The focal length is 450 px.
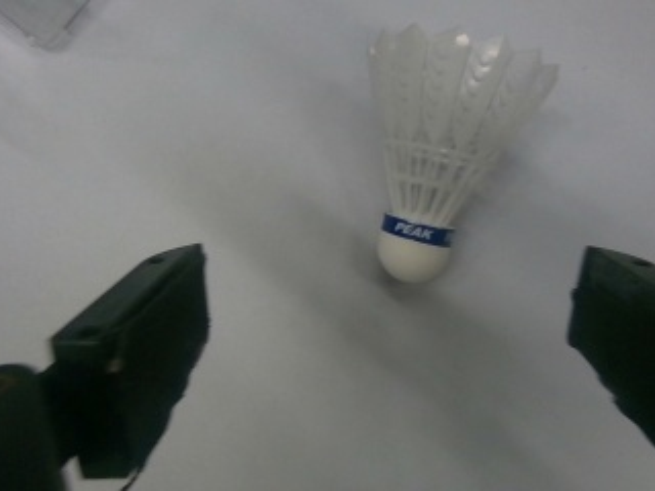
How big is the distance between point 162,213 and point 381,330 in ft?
0.324

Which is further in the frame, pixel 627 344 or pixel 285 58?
pixel 285 58

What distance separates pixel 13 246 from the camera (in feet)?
0.603

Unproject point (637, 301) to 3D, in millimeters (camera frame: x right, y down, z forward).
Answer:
(53, 10, 74)

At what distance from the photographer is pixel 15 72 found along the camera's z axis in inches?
7.57

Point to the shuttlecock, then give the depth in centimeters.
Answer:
(437, 162), 13.9 centimeters

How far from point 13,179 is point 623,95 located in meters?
0.251

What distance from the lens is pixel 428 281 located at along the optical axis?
171 millimetres

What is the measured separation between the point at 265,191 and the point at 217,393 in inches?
3.18

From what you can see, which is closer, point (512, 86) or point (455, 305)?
point (512, 86)

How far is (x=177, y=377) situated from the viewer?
0.252 ft

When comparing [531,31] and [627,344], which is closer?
[627,344]

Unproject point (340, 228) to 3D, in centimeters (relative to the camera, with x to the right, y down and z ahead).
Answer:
(0.5, -0.7, 17.5)

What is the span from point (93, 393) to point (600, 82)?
201mm

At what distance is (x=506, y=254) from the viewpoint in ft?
0.556

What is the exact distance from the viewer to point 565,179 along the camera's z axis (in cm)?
17.1

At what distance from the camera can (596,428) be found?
0.526 ft

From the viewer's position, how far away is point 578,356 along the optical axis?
16.3 centimetres
